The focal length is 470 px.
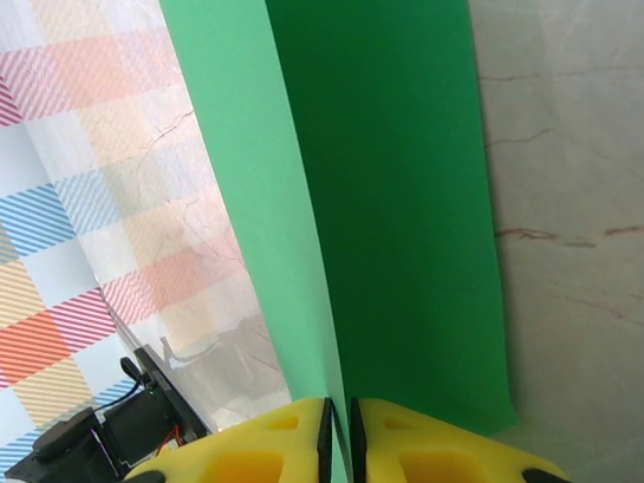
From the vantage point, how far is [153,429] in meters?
0.474

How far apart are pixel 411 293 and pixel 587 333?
1.05 inches

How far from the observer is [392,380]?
0.277ft

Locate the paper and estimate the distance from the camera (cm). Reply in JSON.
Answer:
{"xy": [375, 174], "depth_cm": 7.1}

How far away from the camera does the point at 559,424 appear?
0.250ft

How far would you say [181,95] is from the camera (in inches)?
5.85

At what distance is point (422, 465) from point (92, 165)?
325 mm

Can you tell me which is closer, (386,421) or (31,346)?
(386,421)

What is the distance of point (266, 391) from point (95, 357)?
0.647 meters

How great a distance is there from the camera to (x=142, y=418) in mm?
472

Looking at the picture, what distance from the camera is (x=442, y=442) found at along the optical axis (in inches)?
2.73

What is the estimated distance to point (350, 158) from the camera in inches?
2.78

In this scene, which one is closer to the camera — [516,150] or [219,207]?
[516,150]

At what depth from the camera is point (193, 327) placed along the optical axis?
0.280m

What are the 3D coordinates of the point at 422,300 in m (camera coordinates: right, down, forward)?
(0.017, 0.010, 0.078)

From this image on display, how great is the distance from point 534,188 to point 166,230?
0.204 metres

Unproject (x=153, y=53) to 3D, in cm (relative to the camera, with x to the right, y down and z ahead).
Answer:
(-5.5, -6.2, 15.3)

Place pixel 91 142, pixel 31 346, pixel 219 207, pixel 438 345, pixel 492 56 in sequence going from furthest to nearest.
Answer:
pixel 31 346 > pixel 91 142 > pixel 219 207 > pixel 438 345 > pixel 492 56
